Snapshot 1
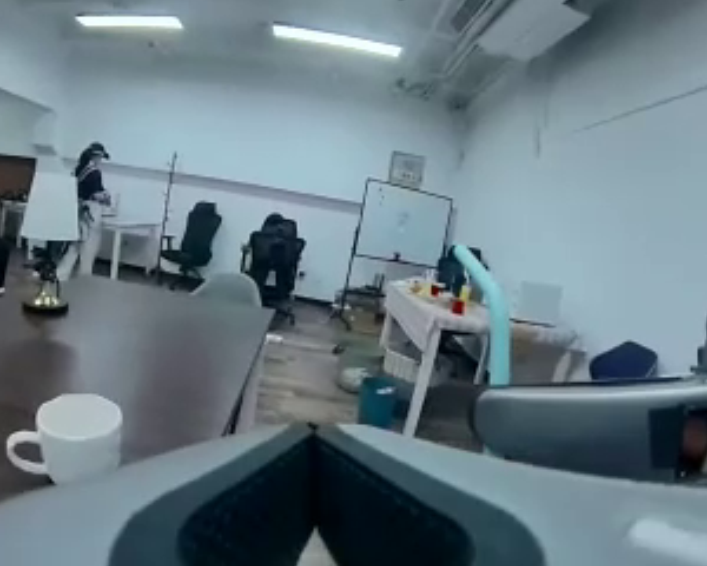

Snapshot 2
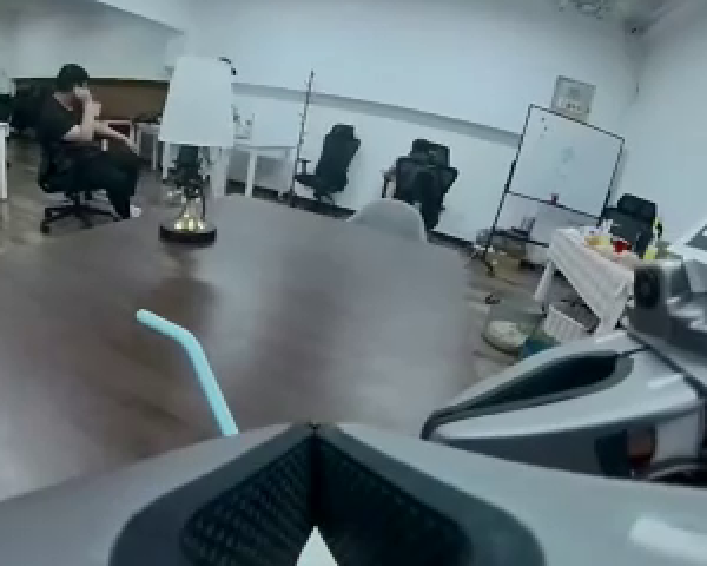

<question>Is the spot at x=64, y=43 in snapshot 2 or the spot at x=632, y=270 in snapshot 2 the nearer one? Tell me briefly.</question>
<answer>Going with the spot at x=632, y=270 in snapshot 2.</answer>
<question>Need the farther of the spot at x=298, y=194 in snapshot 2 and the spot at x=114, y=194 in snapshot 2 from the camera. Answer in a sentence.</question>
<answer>The spot at x=298, y=194 in snapshot 2 sits farther back.</answer>
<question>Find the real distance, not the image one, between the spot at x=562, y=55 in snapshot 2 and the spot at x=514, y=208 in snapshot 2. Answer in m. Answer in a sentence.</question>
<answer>I'd say 1.74 meters.</answer>
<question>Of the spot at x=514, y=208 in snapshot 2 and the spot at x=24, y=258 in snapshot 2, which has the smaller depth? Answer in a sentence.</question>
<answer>That would be the spot at x=24, y=258 in snapshot 2.</answer>
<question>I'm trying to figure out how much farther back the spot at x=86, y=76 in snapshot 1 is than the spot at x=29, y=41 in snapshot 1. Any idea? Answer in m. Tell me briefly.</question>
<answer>0.86 meters farther.</answer>
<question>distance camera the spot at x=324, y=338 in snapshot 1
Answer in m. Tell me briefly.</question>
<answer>3.36 meters.</answer>
